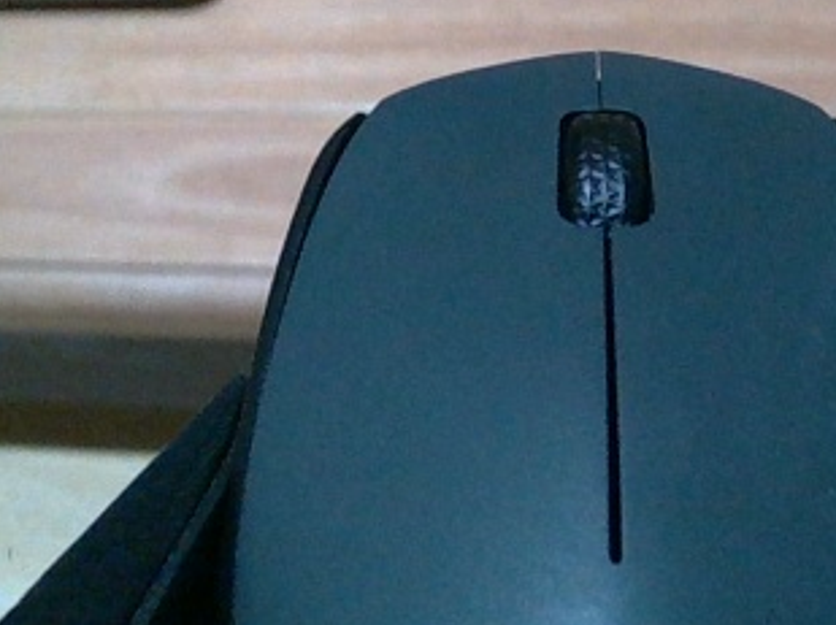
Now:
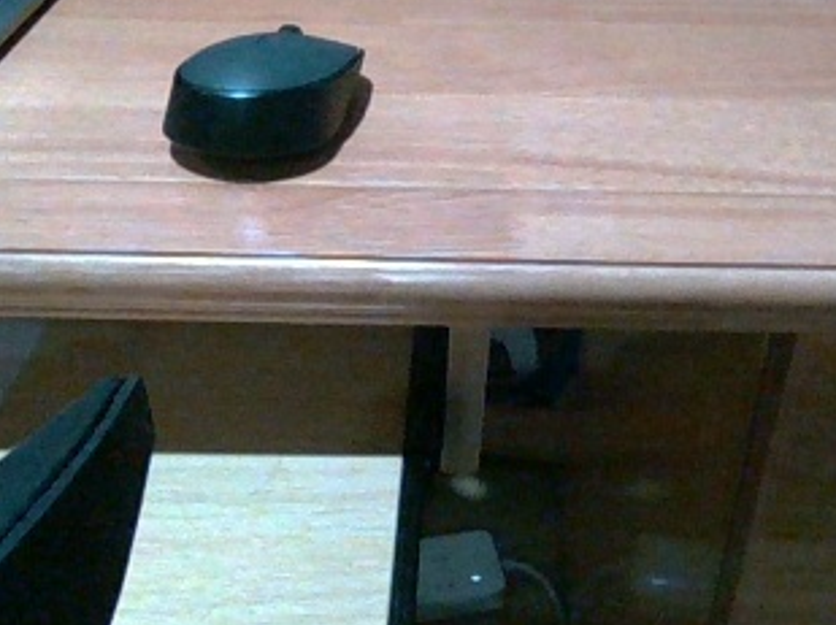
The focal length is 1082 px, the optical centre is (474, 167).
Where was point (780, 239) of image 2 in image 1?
out of view
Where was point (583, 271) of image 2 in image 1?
out of view
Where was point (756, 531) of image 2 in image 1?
out of view
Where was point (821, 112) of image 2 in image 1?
out of view
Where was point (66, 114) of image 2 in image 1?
out of view
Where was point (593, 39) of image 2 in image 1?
out of view
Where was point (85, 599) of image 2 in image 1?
on the gripper
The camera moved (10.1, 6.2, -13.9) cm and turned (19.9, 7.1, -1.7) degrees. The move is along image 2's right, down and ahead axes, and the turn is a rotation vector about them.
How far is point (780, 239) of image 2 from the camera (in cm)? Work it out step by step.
Same point in image 1: out of view, so can't triangulate
Estimated depth ~ 33.2 cm
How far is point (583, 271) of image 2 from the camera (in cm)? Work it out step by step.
Same point in image 1: out of view, so can't triangulate
Estimated depth ~ 31.6 cm
